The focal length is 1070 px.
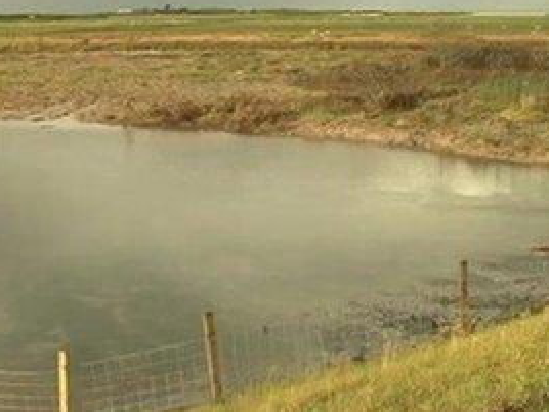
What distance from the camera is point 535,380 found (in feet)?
25.5

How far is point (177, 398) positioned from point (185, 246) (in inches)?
503

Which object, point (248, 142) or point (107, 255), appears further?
point (248, 142)

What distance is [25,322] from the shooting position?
22.1 meters

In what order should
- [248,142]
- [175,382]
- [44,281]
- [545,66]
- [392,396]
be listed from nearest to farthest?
[392,396], [175,382], [44,281], [248,142], [545,66]

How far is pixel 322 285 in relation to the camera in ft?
80.5

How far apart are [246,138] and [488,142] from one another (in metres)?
13.0

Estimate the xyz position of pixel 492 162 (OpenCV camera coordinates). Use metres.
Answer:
(9.19, -1.81, 44.53)

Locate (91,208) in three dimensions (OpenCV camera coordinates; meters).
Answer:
(-5.97, 0.06, 35.27)

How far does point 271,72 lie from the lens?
7901 centimetres

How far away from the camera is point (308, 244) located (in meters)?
29.1

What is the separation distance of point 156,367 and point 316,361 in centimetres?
283

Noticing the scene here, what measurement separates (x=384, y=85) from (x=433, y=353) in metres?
51.2

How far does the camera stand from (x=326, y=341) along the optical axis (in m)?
19.9

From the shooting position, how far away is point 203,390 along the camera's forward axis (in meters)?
16.7

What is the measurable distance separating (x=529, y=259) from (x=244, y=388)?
12336 millimetres

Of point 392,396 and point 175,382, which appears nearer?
point 392,396

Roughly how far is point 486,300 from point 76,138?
121 feet

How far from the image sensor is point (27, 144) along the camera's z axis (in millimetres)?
52837

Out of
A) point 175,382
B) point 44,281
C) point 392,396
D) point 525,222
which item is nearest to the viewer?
point 392,396

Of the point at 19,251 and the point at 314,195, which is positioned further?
the point at 314,195

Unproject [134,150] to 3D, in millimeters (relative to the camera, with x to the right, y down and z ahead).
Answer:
(-6560, -2603, 50427)

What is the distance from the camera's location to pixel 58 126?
204 ft
